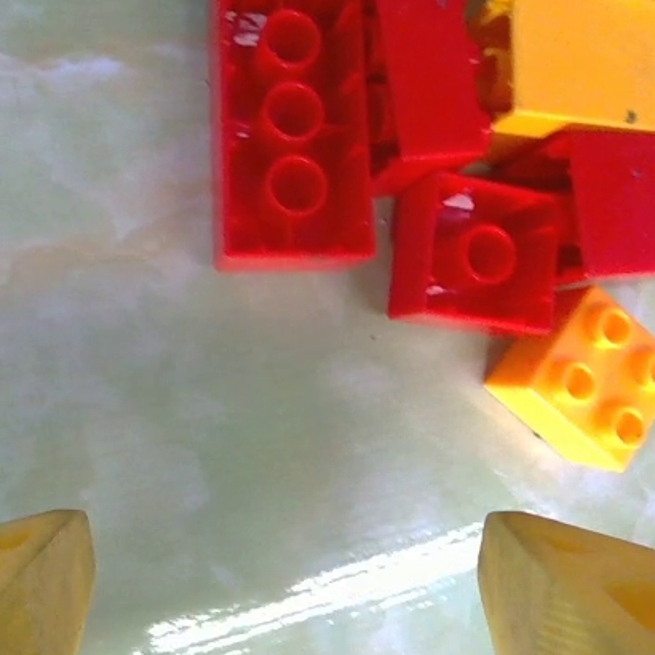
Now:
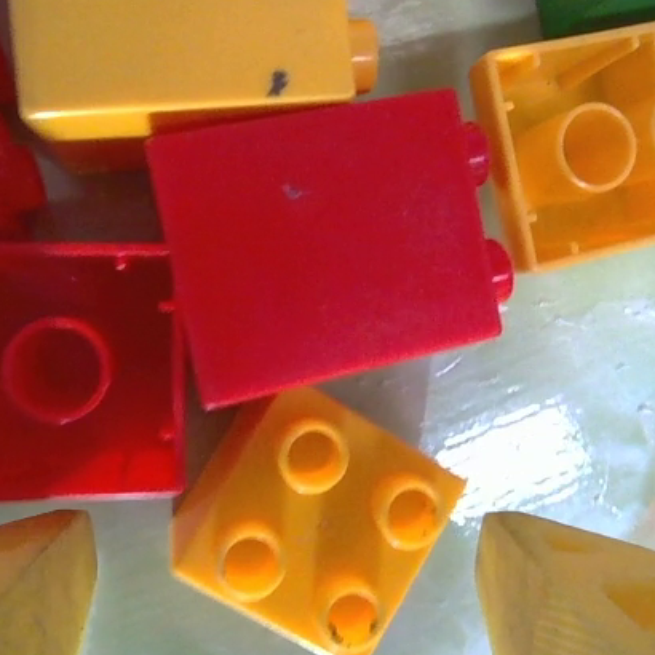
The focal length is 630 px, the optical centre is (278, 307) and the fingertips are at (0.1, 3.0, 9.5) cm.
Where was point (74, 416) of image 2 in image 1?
[494, 280]
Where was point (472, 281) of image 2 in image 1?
out of view
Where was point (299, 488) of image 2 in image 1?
[609, 344]
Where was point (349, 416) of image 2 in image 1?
[627, 314]
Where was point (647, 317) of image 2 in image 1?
out of view
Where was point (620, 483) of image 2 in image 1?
out of view
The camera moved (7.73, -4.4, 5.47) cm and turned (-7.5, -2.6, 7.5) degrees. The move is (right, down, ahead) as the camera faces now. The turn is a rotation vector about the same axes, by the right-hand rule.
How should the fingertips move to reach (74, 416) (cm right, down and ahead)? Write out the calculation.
In image 1: (494, 280)
Lens distortion: small
With the camera's turn undone = (494, 280) rotated by (7.5, 2.6, -7.5) degrees = (519, 164)
Shift in x = 519 − 74 = 445 px
Pixels from centre = 519 − 278 = 241 px
Depth = (focal length × move right − pixels from centre × move ahead) / shift = (630 × 7.73 − 241 × 5.47) / 445 = (4869.9 − 1318.27) / 445 = 3551.63 / 445 = 8.0 cm
Right of the camera = (x − centre x) × depth / focal length = (74 − 278) × 8.0 / 630 = -2.6 cm
Down from the camera = (y − centre y) × depth / focal length = (416 − 307) × 8.0 / 630 = 1.4 cm
Offset = (right, down, depth) − fingertips = (-2.6, 1.4, 8.0) − (0.1, 3.0, 9.5) = (-2.7, -1.6, -1.5) cm
Is that point where the fingertips would close? no
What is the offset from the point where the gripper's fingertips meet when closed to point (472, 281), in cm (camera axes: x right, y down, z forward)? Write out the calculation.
In image 1: out of view, so can't triangulate
Depth ≈ 7.6 cm
Right of the camera = (x − centre x) × depth / focal length = (472 − 278) × 7.6 / 630 = 2.3 cm
Down from the camera = (y − centre y) × depth / focal length = (281 − 307) × 7.6 / 630 = -0.3 cm
Offset = (right, down, depth) − fingertips = (2.3, -0.3, 7.6) − (0.1, 3.0, 9.5) = (2.2, -3.3, -1.9) cm
Is that point where the fingertips would close? no
